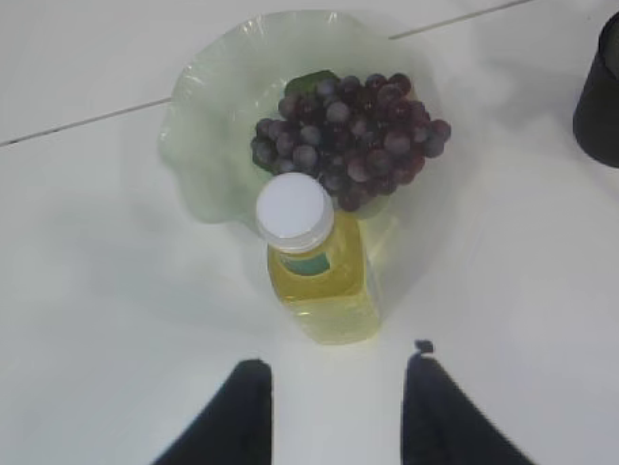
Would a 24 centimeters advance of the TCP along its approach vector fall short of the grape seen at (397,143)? Yes
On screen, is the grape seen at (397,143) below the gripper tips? No.
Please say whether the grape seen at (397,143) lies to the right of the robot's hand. Yes
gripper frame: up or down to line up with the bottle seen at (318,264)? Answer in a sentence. For pointing at the bottle seen at (318,264), the required vertical shift in gripper coordinates is down.
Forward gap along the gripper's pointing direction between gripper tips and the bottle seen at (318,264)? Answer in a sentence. The gripper's remaining advance to be level with the bottle seen at (318,264) is 25.3 centimeters.
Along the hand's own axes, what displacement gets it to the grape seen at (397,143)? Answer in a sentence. The fingertips will meet the grape seen at (397,143) after a gripper-frame move of 4.6 centimeters right, 3.6 centimeters down and 36.4 centimeters forward.
